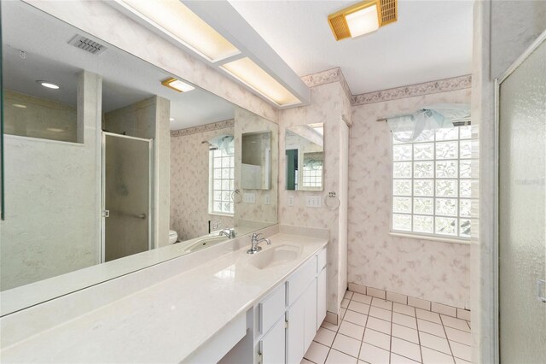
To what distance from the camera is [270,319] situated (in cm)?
118

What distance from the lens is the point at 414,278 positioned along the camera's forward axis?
248 cm

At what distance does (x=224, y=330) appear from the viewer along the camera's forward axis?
877 mm

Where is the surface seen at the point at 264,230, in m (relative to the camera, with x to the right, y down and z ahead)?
(-0.08, 0.49, 2.14)

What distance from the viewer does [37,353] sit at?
0.68 meters

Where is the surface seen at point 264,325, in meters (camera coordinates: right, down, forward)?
(-0.05, 0.76, 1.12)

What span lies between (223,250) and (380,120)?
2.38 meters

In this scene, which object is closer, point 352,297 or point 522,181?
point 522,181

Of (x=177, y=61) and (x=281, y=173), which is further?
(x=281, y=173)

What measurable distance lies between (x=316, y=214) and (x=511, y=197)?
1474 mm

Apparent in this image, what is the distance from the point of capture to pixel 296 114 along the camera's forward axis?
233 centimetres

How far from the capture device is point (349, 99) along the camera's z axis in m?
2.63

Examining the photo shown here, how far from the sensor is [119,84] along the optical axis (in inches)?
40.6

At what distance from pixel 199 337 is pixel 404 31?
2.26 m

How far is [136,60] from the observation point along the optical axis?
1070mm

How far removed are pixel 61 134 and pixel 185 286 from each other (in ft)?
2.91

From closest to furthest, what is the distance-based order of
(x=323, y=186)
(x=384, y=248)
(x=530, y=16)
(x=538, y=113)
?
1. (x=538, y=113)
2. (x=530, y=16)
3. (x=323, y=186)
4. (x=384, y=248)

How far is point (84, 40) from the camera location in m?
0.90

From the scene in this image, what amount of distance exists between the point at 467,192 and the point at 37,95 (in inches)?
133

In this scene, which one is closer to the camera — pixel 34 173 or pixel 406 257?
pixel 34 173

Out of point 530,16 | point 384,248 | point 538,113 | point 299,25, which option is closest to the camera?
point 538,113

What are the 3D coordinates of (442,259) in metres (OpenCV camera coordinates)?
(1.89, 0.86, 2.36)

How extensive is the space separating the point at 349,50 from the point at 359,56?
151 mm
